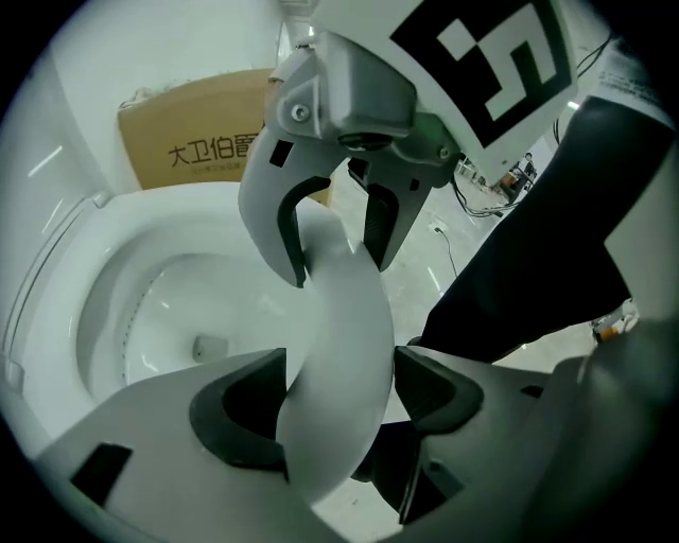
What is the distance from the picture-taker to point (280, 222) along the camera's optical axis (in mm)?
81

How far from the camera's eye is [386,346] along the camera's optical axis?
0.086 meters

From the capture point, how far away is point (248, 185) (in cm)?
6.2

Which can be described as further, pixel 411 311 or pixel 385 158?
pixel 411 311

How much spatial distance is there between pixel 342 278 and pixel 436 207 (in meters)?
1.545

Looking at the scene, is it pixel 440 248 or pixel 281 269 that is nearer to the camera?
pixel 281 269

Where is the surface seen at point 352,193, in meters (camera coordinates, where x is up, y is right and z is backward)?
(0.578, 0.086, -1.126)

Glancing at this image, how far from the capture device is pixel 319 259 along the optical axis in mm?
130

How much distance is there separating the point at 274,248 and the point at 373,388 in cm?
9.6

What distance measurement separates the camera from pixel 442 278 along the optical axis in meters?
0.778

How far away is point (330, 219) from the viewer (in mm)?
149

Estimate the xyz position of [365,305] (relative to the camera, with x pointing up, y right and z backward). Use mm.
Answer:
(-22, 15, -100)

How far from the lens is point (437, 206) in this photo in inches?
50.86

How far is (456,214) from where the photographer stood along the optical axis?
4.230 ft

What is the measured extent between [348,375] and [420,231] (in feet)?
3.582

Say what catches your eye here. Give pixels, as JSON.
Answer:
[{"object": "cardboard box", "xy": [202, 139]}, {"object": "white toilet bowl", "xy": [160, 308]}]

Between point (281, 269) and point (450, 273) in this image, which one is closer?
point (281, 269)

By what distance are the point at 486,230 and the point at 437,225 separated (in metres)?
0.796
